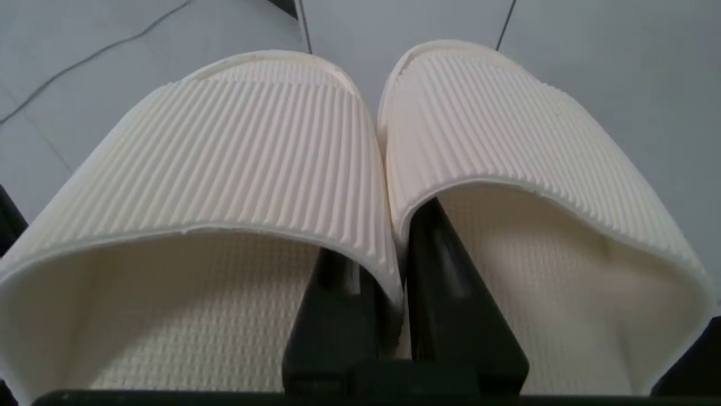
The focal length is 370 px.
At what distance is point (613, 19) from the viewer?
0.802ft

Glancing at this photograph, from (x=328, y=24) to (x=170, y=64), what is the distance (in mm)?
678

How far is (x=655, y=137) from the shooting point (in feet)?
0.89

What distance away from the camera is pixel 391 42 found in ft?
1.39

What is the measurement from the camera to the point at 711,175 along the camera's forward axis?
0.851 feet

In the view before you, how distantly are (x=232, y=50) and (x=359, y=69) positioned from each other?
2.017 ft

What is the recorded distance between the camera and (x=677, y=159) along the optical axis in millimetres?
270

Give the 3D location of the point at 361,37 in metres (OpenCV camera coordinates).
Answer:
(0.003, -0.203, 0.457)

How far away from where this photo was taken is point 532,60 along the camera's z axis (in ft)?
1.00

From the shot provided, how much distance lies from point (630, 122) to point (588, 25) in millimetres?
81

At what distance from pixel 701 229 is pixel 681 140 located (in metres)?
0.09

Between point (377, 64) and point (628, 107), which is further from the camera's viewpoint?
point (377, 64)

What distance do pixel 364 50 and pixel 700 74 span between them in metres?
0.34

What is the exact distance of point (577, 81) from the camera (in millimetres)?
289

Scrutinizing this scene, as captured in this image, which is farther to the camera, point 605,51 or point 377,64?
point 377,64

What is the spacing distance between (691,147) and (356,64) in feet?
1.23

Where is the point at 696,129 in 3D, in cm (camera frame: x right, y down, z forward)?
(23.2, -4.9, 24.8)

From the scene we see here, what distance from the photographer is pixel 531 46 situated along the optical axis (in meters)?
0.30

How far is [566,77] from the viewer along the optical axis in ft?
0.96

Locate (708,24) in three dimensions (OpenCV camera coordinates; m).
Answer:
(0.204, -0.102, 0.212)
